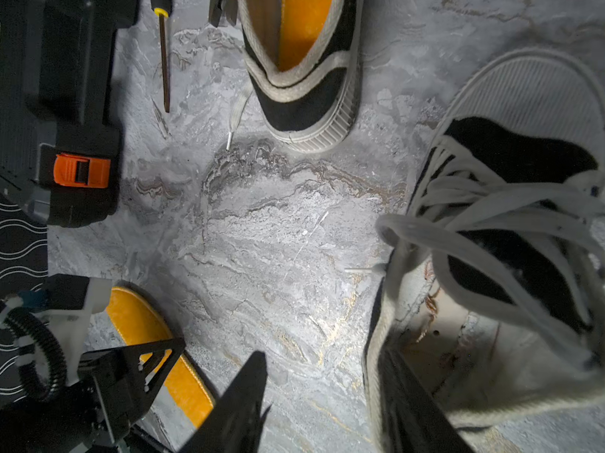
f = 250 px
Prompt: So how far away from us is the fuzzy orange insole @ [296, 16] in this picture in centimeters? Just the number.
Response: 18.7

Prompt: What is the lateral distance, with direction, from the gripper tips to the shoe @ [316, 60] in centimeters?
Response: left by 0.7

Prompt: Would lining up on the fuzzy orange insole @ [296, 16] mean heading right?
Response: Nope.

Prompt: How far does the hand have to reach forward to get level with the shoe @ [316, 60] in centimeters? Just the number.
Response: 10.7

